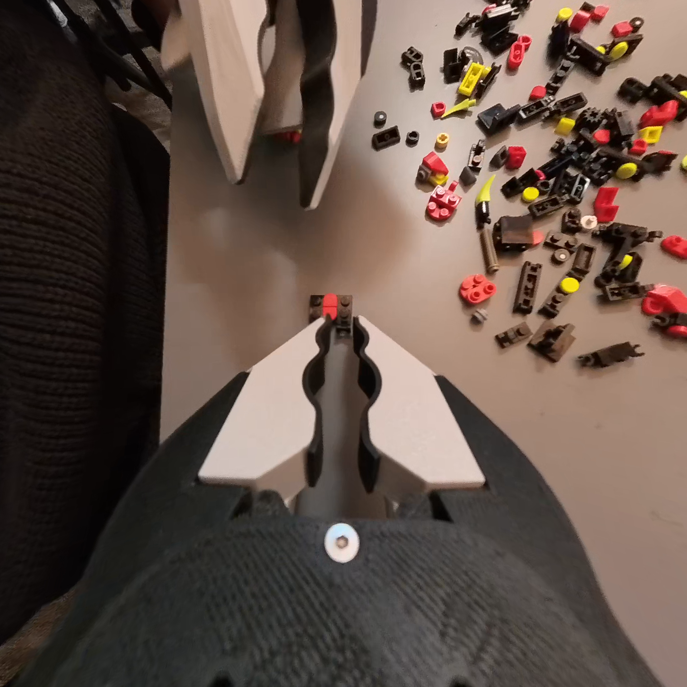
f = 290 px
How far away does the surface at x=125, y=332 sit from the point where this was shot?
162 millimeters
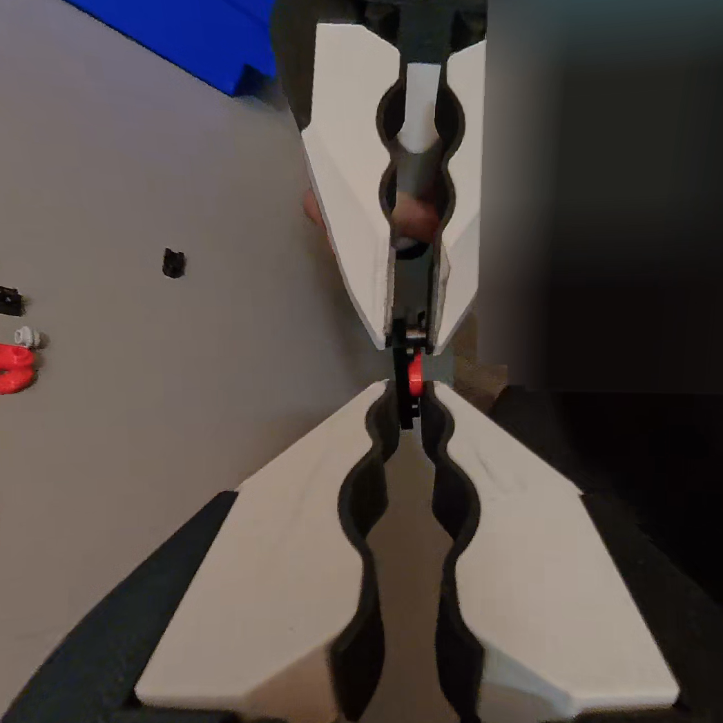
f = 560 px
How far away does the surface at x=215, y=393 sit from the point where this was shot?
232 millimeters
